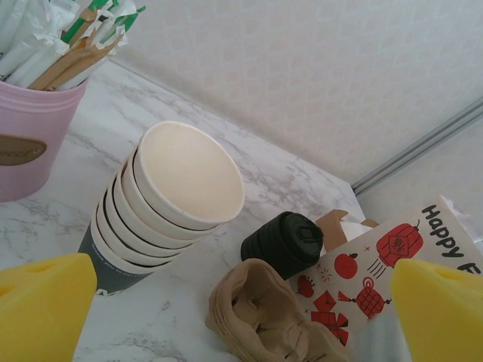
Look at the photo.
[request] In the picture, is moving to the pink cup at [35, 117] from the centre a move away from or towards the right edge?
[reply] Away from
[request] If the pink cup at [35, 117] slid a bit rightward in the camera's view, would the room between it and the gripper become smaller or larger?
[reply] Smaller
